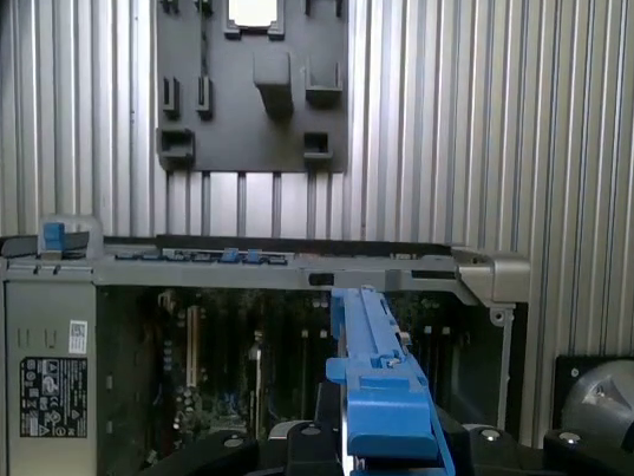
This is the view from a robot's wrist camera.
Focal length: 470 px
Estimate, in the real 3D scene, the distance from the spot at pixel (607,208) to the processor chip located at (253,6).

Roughly 47.2 cm

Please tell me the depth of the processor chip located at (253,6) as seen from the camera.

Roughly 51.1 cm

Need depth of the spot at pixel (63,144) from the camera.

Roughly 51.4 cm

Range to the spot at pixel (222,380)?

Roughly 51.1 cm

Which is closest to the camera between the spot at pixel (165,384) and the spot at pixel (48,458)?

The spot at pixel (48,458)

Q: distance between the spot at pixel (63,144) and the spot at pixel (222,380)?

Roughly 30.8 cm

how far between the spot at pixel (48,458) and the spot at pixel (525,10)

Roughly 66.2 cm

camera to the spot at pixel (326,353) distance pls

Roughly 51.2 cm

